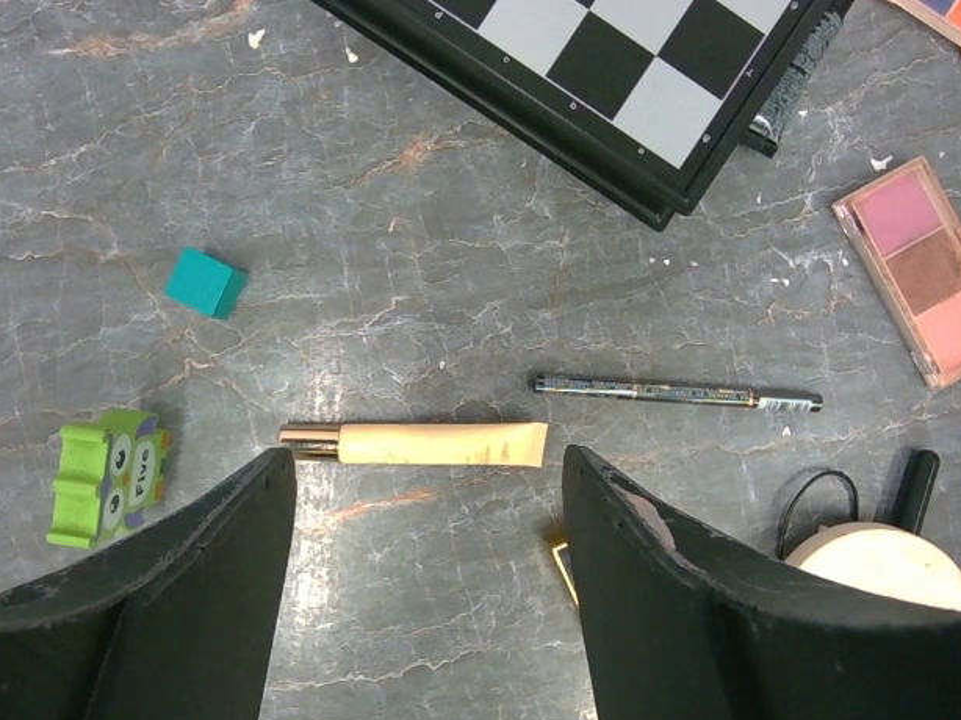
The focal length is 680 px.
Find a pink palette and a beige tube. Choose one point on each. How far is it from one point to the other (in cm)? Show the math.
Pink palette: at (896, 218), depth ≈ 32.6 cm
Beige tube: at (504, 445), depth ≈ 31.8 cm
Gap across the image ≈ 22.1 cm
Depth gap = 32.6 − 31.8 = 0.8 cm
Straight-line distance = √(gap across the image² + depth gap²) = √(22.1² + 0.8²) = 22.1 cm
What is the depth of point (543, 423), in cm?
33.4
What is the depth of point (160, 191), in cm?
33.0
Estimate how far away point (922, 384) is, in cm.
33.6
